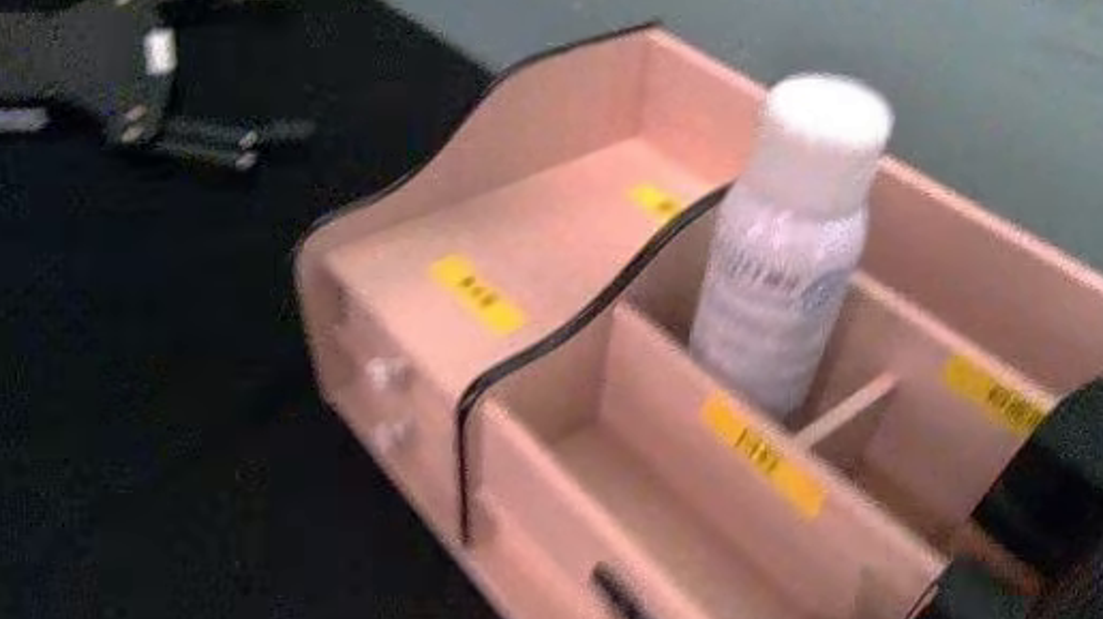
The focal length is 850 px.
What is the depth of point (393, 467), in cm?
36.4
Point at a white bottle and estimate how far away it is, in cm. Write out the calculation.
Location: (795, 217)
Edge pixels: (730, 386), (848, 80)
Span in the image = √((848 − 730)² + (386 − 80)²) = 328 px
True span ≈ 9.9 cm
Depth = focal length × true span / span in the image = 850 × 9.9 / 328 = 25.7 cm
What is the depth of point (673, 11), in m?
0.49
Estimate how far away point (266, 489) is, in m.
0.35
